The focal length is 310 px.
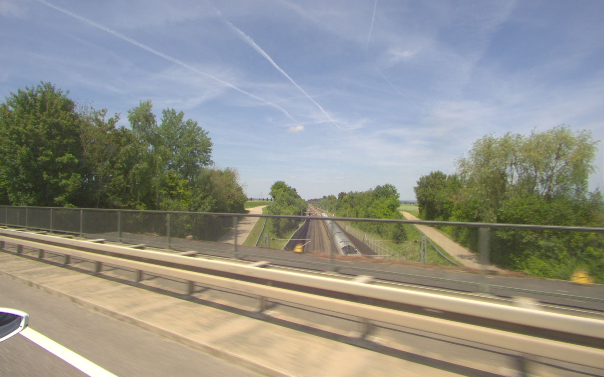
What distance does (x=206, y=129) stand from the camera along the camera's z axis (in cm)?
4686

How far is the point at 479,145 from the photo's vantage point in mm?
28817

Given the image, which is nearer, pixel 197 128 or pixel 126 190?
pixel 126 190

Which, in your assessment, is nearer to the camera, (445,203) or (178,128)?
(178,128)

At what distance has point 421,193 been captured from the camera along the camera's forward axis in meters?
61.9

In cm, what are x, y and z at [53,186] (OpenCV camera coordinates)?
(-1488, -47, 1844)

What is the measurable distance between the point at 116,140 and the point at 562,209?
117ft

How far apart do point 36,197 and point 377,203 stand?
6592 cm

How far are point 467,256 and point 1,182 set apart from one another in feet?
136

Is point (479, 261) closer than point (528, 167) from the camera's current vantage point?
No

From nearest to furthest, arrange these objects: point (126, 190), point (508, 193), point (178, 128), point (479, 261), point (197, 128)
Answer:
point (126, 190), point (508, 193), point (479, 261), point (178, 128), point (197, 128)

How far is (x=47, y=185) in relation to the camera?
2218 cm

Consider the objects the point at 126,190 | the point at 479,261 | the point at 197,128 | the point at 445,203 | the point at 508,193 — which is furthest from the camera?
the point at 445,203

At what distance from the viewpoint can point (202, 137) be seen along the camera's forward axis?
45.3m

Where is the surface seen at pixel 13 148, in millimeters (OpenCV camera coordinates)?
(-16782, -2538, 17909)

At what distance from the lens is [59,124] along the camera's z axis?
1902 centimetres

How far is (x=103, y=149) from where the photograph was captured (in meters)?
24.0

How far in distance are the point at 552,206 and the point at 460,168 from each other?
25.8 ft

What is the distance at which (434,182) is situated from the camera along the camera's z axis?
5983cm

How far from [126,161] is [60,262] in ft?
68.9

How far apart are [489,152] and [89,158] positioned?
110 ft

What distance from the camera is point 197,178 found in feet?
145

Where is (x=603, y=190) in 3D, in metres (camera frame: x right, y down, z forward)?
(21.61, -0.23, 22.16)
